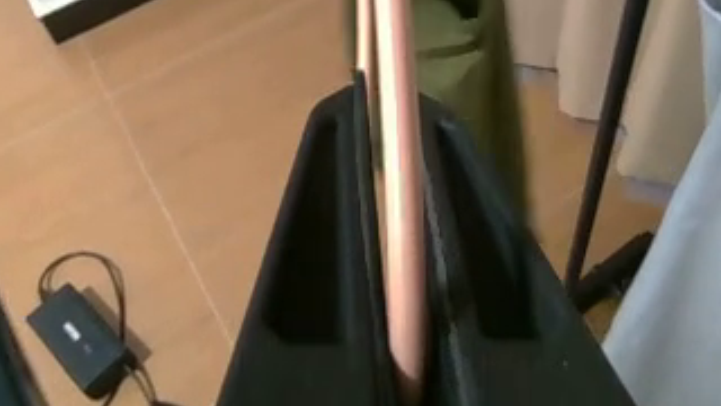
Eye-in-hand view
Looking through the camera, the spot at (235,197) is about 1.4 meters away.
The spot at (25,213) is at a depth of 1.5 meters.
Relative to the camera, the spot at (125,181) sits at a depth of 1.5 meters.
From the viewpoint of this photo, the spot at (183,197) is 1.5 meters away.
